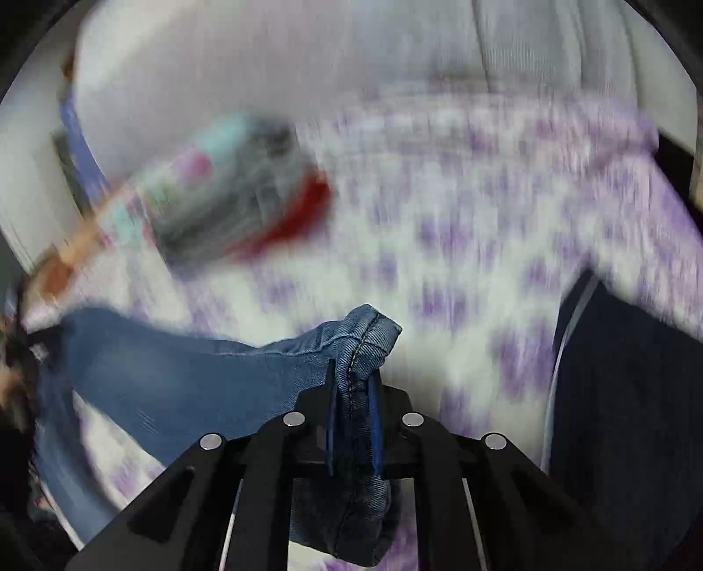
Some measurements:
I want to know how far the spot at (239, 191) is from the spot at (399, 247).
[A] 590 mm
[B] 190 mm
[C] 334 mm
B

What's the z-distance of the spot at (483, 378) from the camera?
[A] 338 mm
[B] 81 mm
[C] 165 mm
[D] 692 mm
C

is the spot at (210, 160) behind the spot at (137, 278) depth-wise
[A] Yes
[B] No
A

